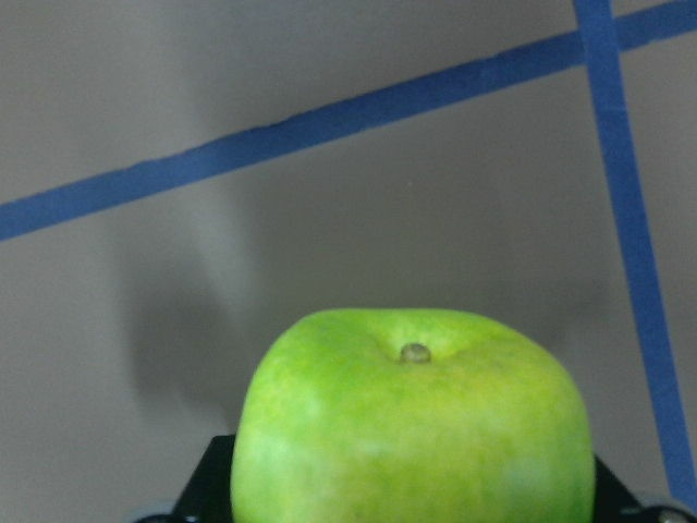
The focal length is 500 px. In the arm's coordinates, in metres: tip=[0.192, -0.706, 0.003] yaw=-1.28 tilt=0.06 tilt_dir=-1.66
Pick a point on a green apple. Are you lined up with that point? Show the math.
Green apple: at (386, 414)
Spot straight below the gripper: (388, 435)
Error right in the picture ≈ -0.006 m
Error up in the picture ≈ 0.033 m
Picture right, in the arm's axes = (cos(yaw), sin(yaw)) = (cos(-1.28), sin(-1.28)) = (0.287, -0.958)
Picture up, in the arm's axes = (-sin(yaw), cos(yaw)) = (0.958, 0.287)
Move = error right × picture right + error up × picture up = -0.006 × (0.287, -0.958) + 0.033 × (0.958, 0.287) = (0.030, 0.015) m
Goal = tip + move = (0.192, -0.706) + (0.030, 0.015) = (0.222, -0.691) m
Length of the move = √(0.030² + 0.015²) = 0.034 m
Lined up (within 0.02 m)? 0.034 ≥ 0.02, so no
